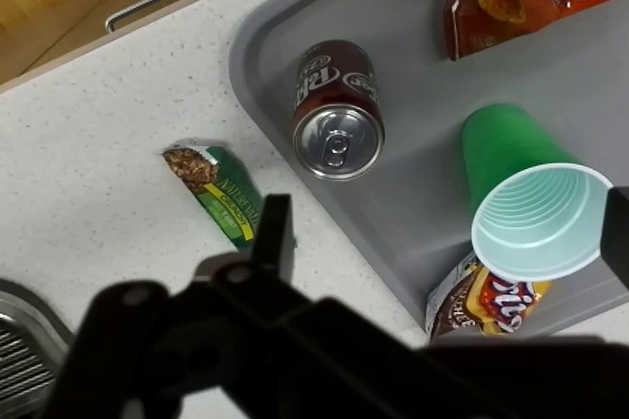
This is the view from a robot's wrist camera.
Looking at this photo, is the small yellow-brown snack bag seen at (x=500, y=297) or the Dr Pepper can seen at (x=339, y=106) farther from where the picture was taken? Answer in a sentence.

Measured from the camera, the farther of the small yellow-brown snack bag seen at (x=500, y=297) and the Dr Pepper can seen at (x=339, y=106) is the small yellow-brown snack bag.

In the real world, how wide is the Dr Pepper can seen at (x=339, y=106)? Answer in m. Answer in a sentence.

The physical width of the Dr Pepper can seen at (x=339, y=106) comes out to 0.051 metres.

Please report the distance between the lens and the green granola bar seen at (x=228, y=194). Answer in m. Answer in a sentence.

The green granola bar seen at (x=228, y=194) lies at roughly 0.461 metres from the camera.

